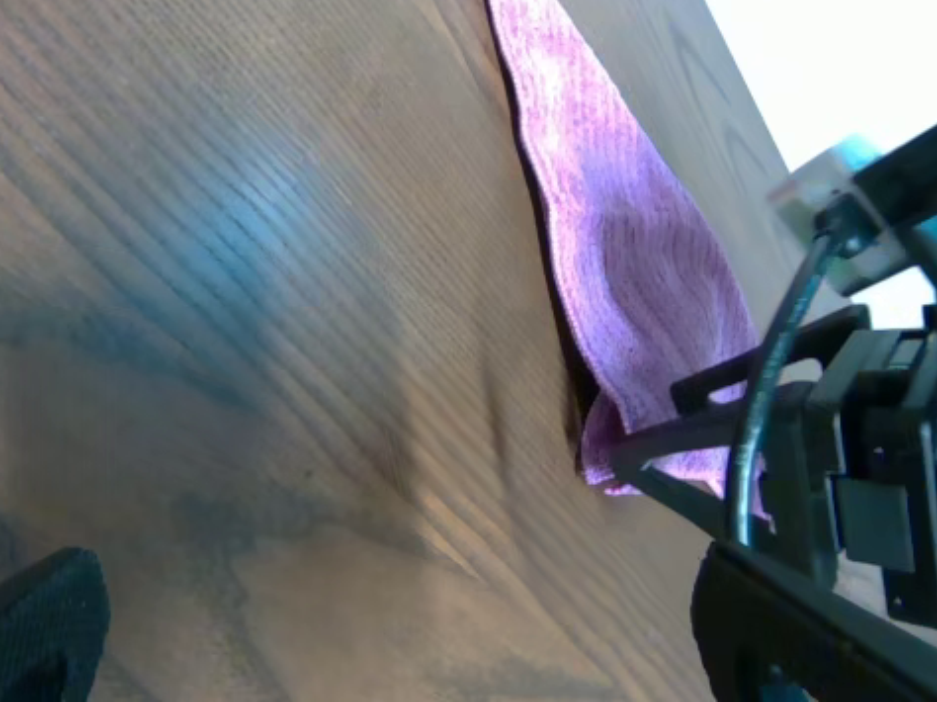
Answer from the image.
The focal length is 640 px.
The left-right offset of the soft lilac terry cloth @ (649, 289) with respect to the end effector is 13.6 centimeters to the right.
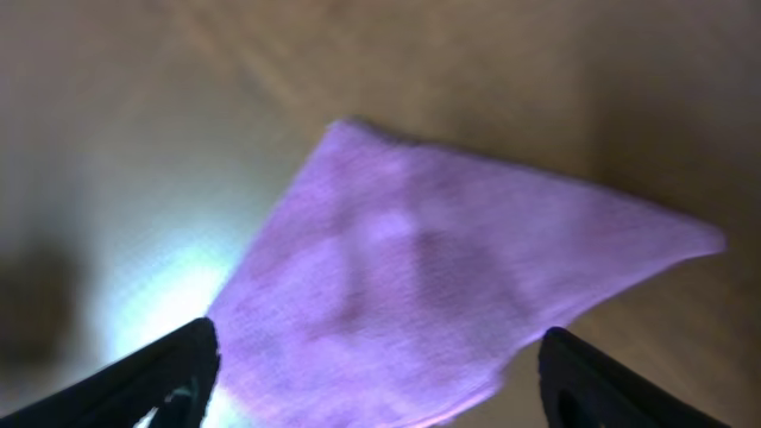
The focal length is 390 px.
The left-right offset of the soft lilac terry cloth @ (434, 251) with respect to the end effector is 3.4 centimeters to the right.
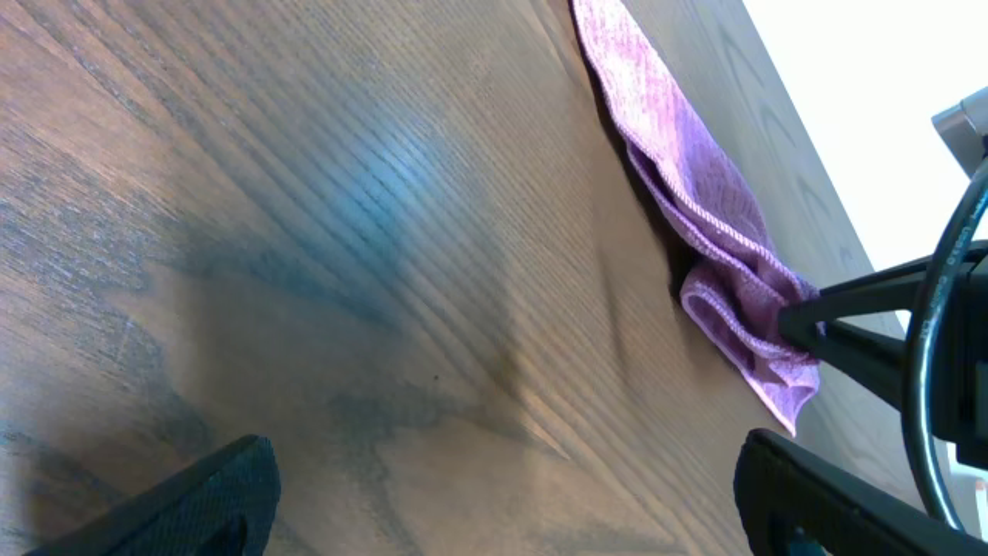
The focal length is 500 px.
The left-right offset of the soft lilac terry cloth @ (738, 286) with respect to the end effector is 15.2 centimeters to the right.
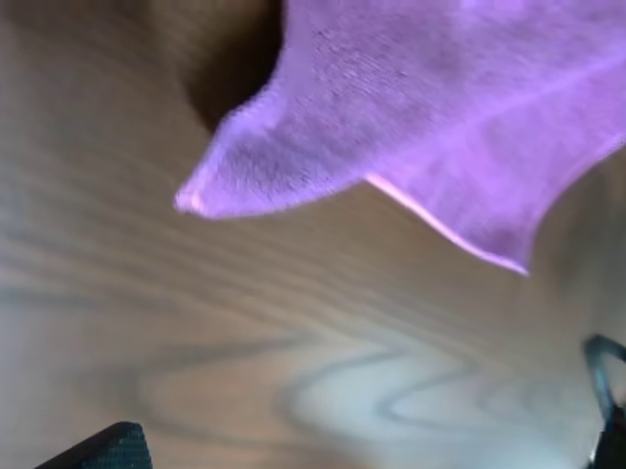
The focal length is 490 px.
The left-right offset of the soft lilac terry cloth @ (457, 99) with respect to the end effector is 4.2 centimeters to the right.
